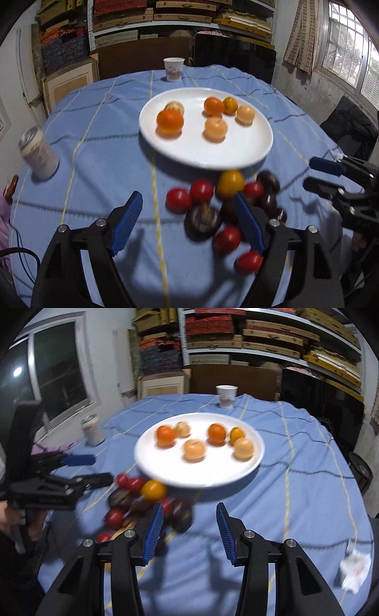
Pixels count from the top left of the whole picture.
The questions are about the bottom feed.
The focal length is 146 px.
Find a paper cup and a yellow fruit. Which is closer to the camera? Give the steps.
Paper cup: at (226, 396), depth ≈ 46.7 cm
Yellow fruit: at (152, 490), depth ≈ 20.2 cm
Depths: 20.2 < 46.7
Answer: yellow fruit
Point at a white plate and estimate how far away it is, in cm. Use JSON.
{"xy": [165, 461], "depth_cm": 28.3}
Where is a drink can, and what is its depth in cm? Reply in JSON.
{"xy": [93, 430], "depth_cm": 35.9}
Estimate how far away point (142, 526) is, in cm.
8.5
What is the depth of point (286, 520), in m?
0.169
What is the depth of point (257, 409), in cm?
49.9
